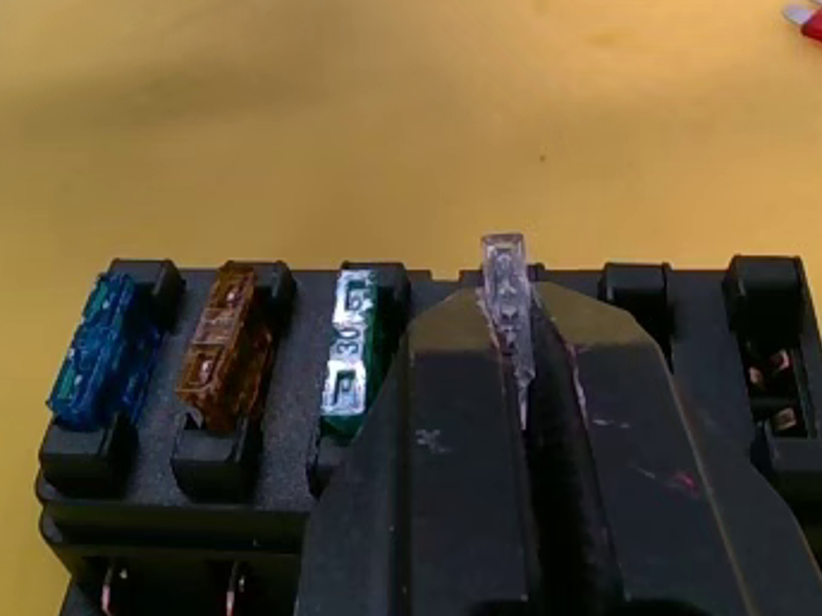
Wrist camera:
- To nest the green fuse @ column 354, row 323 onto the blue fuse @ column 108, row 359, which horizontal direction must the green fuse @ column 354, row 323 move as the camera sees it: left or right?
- left
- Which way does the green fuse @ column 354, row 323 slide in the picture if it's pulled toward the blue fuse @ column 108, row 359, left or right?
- left
